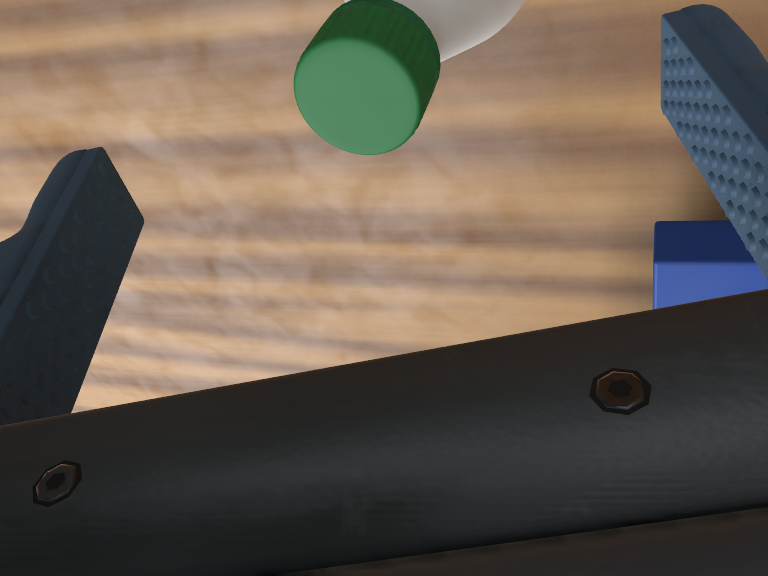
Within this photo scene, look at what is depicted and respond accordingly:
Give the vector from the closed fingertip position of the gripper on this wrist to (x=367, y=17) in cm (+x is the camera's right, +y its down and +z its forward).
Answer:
(-0.2, -2.6, 1.0)

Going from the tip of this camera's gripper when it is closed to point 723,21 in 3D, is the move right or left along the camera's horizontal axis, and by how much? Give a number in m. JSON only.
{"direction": "right", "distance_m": 0.059}

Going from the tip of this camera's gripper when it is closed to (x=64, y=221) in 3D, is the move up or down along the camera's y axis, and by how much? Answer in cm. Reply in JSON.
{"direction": "down", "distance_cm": 2.1}

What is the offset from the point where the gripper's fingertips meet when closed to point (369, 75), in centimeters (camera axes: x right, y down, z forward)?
(-0.2, -1.3, 0.8)

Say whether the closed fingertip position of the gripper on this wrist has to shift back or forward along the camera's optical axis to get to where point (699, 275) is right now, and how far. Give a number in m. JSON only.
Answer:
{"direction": "forward", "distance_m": 0.173}

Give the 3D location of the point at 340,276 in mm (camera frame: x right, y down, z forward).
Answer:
(-28, -7, 476)

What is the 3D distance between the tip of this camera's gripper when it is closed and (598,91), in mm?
222

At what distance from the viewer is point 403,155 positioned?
1.294 ft

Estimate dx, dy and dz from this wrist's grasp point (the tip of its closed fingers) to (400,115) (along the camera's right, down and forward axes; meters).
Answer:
(0.005, -0.005, 0.013)

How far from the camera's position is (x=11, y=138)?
468 mm

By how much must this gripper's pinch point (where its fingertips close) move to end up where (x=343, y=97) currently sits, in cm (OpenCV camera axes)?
(-0.8, -0.9, 1.4)

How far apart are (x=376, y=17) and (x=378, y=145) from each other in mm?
28

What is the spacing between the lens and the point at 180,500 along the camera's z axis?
0.062 m

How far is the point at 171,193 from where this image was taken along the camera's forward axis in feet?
1.521

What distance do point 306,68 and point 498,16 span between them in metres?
0.073

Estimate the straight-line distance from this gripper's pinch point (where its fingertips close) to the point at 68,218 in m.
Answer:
0.062

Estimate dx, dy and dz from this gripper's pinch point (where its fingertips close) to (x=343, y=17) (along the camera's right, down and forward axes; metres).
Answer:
(-0.008, -0.026, 0.010)

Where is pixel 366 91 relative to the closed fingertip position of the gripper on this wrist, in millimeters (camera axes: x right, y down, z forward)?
(-3, -10, 11)

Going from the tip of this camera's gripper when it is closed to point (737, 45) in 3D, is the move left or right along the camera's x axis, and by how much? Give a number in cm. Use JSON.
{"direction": "right", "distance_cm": 5.8}

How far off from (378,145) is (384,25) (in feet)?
0.087
